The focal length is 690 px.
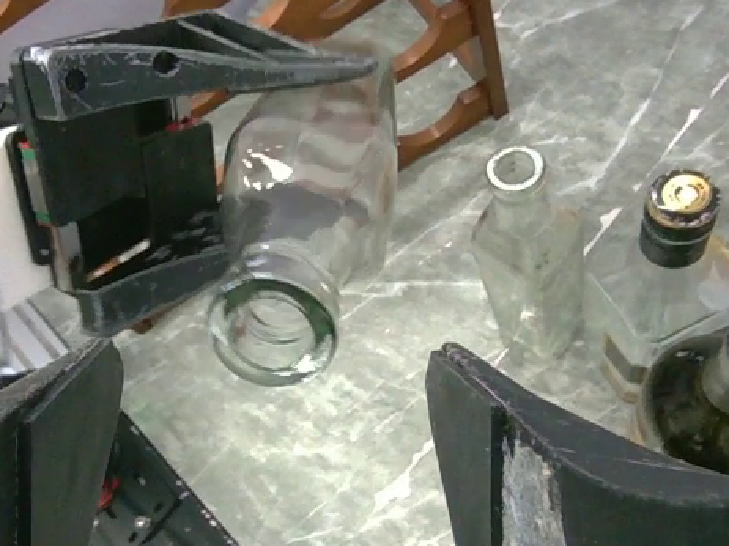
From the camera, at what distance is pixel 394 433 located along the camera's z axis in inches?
22.89

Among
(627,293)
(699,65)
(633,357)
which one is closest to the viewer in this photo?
(627,293)

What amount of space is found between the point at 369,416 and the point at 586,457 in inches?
20.45

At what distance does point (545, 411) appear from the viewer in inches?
4.08

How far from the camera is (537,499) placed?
0.084 m

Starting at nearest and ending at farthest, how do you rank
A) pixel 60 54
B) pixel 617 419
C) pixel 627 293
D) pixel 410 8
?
pixel 60 54, pixel 627 293, pixel 617 419, pixel 410 8

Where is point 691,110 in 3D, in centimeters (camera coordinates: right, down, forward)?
(28.3, -14.1, 62.1)

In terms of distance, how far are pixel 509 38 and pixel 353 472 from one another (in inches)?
17.84

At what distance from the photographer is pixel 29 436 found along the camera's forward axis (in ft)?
0.312

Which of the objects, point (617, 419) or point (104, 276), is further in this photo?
point (617, 419)

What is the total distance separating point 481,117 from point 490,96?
2.9 centimetres

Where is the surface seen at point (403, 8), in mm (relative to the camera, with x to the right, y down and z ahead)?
(42, -292, 760)

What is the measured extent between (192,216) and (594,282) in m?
0.228

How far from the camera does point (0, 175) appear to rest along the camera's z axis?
21.8cm

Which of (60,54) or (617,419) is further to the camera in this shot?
(617,419)

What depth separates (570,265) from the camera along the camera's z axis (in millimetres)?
430

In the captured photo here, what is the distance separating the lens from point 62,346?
2.325 feet

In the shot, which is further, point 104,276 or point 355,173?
point 104,276

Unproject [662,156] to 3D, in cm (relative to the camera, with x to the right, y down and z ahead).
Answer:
(25.4, -10.0, 61.2)

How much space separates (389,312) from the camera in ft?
2.053

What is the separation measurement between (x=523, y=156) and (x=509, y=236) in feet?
0.187

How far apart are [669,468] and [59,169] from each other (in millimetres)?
207

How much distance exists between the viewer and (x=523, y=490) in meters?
0.090
